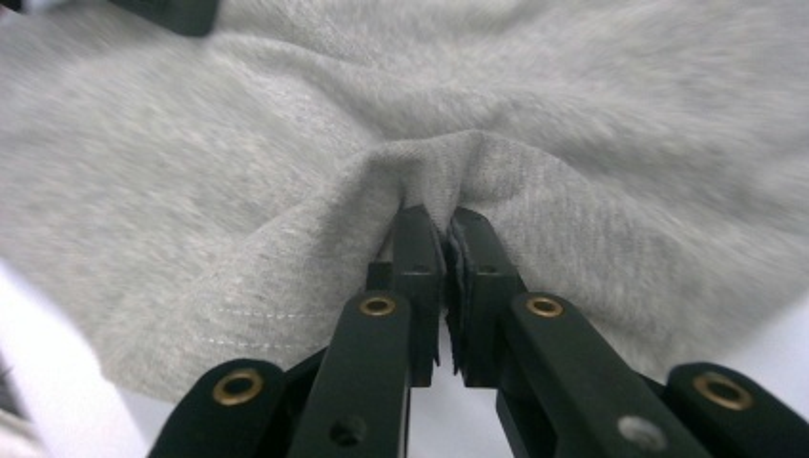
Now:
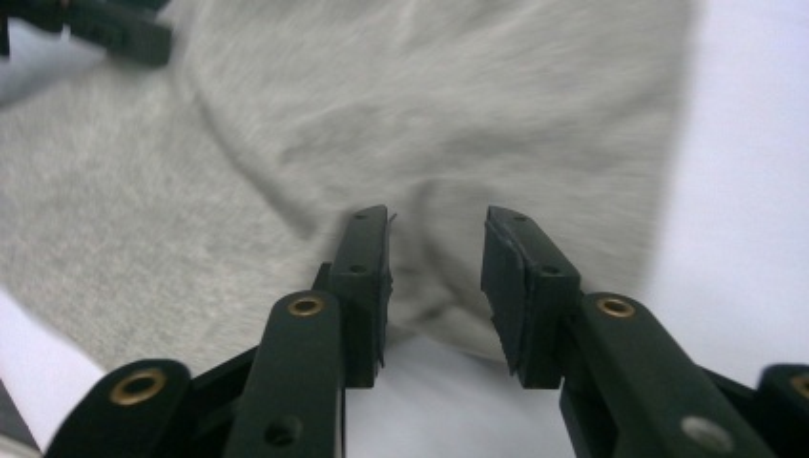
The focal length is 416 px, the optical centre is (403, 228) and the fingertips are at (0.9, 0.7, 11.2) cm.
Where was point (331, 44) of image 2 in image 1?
[410, 5]
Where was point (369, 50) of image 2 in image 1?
[458, 17]
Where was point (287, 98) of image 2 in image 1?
[357, 78]
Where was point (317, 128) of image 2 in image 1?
[394, 120]
